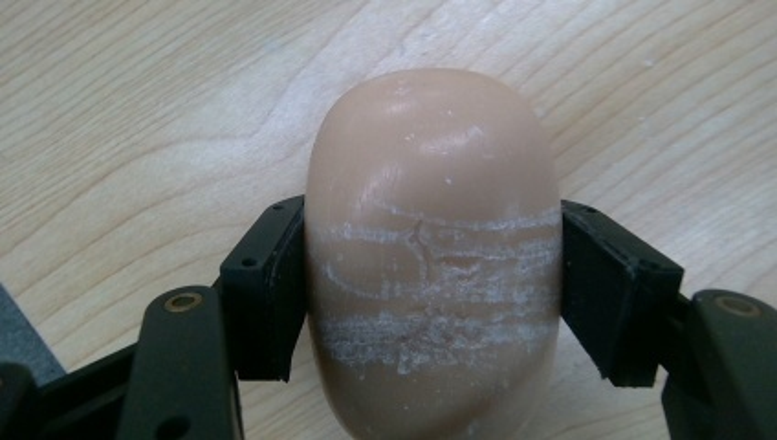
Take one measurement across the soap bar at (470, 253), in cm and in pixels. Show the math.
Real size ≈ 4.8 cm
Opposite edges: (308, 253), (559, 253)
Apparent size = 559 - 308 = 251 px
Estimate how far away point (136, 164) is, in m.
0.113
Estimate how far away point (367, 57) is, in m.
0.106
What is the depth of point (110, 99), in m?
0.111
